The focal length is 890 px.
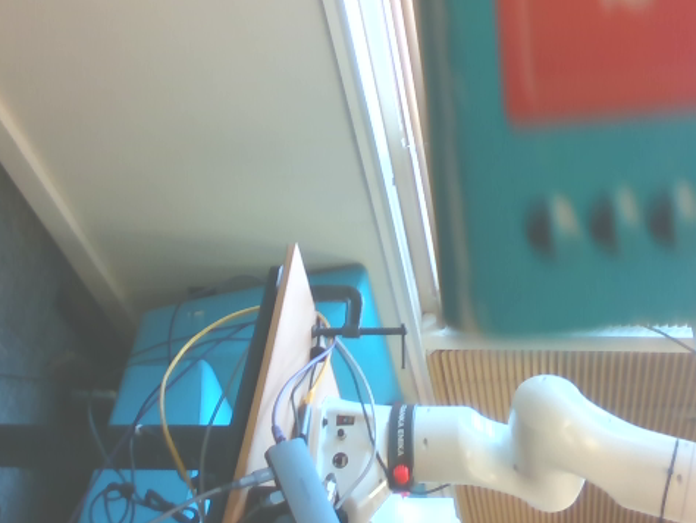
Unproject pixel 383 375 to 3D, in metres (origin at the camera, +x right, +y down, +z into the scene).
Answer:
(0.093, 0.294, 2.316)

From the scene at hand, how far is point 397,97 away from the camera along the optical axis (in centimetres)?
184.6

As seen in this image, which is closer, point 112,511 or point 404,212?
point 112,511

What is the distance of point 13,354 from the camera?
202.8 centimetres

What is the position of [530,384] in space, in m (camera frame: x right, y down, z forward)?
(0.273, 0.183, 1.344)

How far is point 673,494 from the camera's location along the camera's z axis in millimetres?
1278

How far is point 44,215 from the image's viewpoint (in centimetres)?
210.0

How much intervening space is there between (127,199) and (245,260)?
32.6 cm

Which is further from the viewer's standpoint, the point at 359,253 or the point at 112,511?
the point at 359,253

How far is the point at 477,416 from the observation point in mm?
1415

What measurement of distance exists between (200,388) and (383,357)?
56.3cm

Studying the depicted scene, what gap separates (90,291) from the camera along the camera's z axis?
2.33 meters

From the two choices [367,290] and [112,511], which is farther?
[367,290]

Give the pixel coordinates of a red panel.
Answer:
[620, 99]

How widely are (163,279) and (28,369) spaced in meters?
0.39

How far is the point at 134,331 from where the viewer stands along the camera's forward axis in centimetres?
246.4

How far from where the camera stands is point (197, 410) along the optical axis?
6.196ft

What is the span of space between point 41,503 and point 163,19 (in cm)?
118.2
